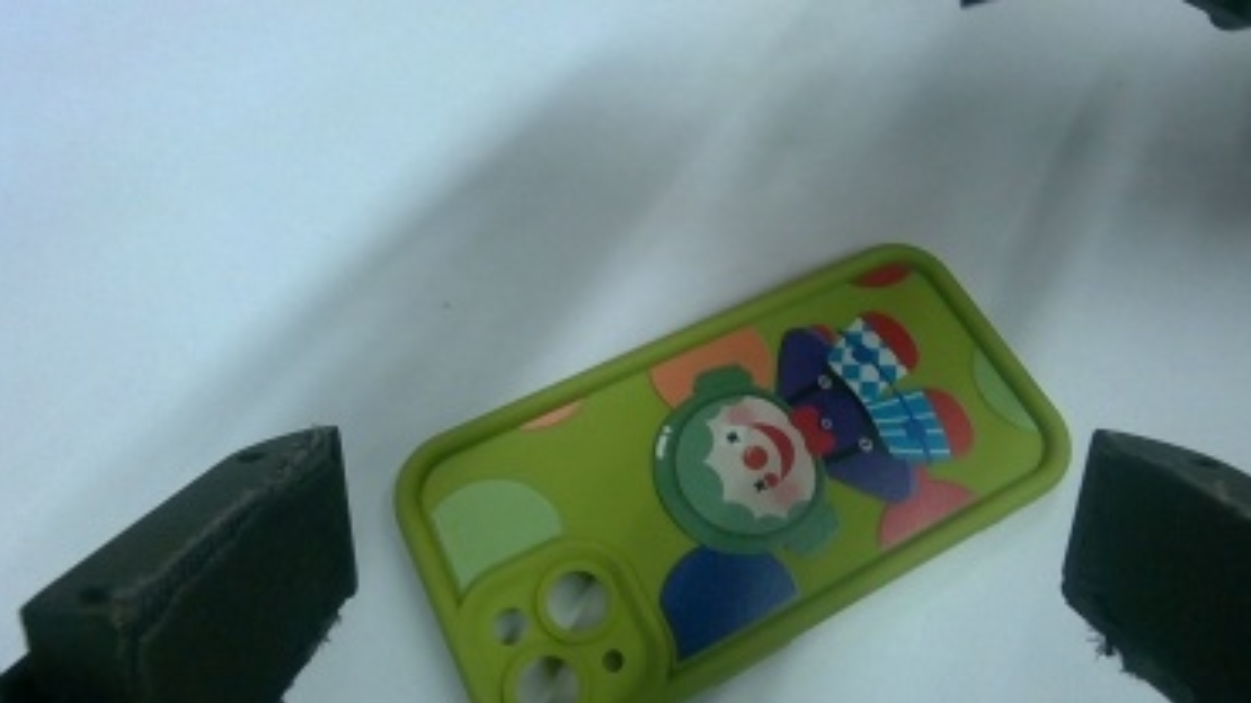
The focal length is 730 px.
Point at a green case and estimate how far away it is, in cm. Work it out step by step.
Position in the image: (650, 518)
Endpoints: (444, 634), (991, 330)
Span in the image = √((991 - 444)² + (634 - 330)²) = 626 px
True span ≈ 14.7 cm
Depth = focal length · true span / span in the image = 730 · 14.7 / 626 = 17.1 cm
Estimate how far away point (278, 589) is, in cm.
7.3
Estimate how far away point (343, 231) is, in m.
0.201
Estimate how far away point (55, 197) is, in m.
0.200
